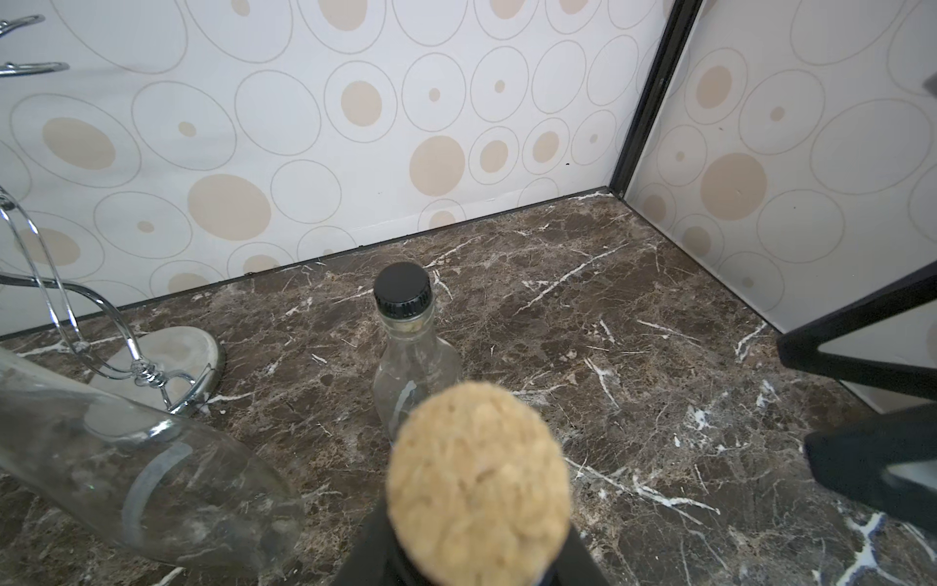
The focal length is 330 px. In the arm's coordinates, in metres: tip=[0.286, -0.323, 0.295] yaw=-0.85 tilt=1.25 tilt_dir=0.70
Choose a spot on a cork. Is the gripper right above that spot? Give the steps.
Cork: at (476, 477)
Where the gripper would land: (465, 476)
Error right in the picture ≈ 0.000 m
Error up in the picture ≈ -0.014 m
Picture right, in the arm's axes = (cos(yaw), sin(yaw)) = (cos(-0.85), sin(-0.85)) = (0.660, -0.751)
Picture up, in the arm's axes = (-sin(yaw), cos(yaw)) = (0.751, 0.660)
Move = error right × picture right + error up × picture up = 0.000 × (0.660, -0.751) + (-0.014) × (0.751, 0.660) = (-0.011, -0.009) m
Target = tip + move = (0.286, -0.323) + (-0.011, -0.009) = (0.275, -0.332) m
Length of the move = √((-0.011)² + (-0.009)²) = 0.014 m
Lined up (within 0.02 m)? 0.014 < 0.02, so yes
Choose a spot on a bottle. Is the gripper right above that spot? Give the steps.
Bottle: at (421, 363)
Where the gripper would land: (465, 476)
Error right in the picture ≈ -0.023 m
Error up in the picture ≈ 0.079 m
Picture right, in the arm's axes = (cos(yaw), sin(yaw)) = (cos(-0.85), sin(-0.85)) = (0.660, -0.751)
Picture up, in the arm's axes = (-sin(yaw), cos(yaw)) = (0.751, 0.660)
Move = error right × picture right + error up × picture up = -0.023 × (0.660, -0.751) + 0.079 × (0.751, 0.660) = (0.044, 0.069) m
Target = tip + move = (0.286, -0.323) + (0.044, 0.069) = (0.330, -0.254) m
Length of the move = √(0.044² + 0.069²) = 0.082 m
Lined up (within 0.02 m)? 0.082 ≥ 0.02, so no
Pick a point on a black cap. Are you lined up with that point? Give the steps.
Black cap: at (401, 283)
Where the gripper would land: (465, 476)
Error right in the picture ≈ -0.030 m
Error up in the picture ≈ 0.087 m
Picture right, in the arm's axes = (cos(yaw), sin(yaw)) = (cos(-0.85), sin(-0.85)) = (0.660, -0.751)
Picture up, in the arm's axes = (-sin(yaw), cos(yaw)) = (0.751, 0.660)
Move = error right × picture right + error up × picture up = -0.030 × (0.660, -0.751) + 0.087 × (0.751, 0.660) = (0.046, 0.080) m
Target = tip + move = (0.286, -0.323) + (0.046, 0.080) = (0.332, -0.243) m
Length of the move = √(0.046² + 0.080²) = 0.092 m
Lined up (within 0.02 m)? 0.092 ≥ 0.02, so no
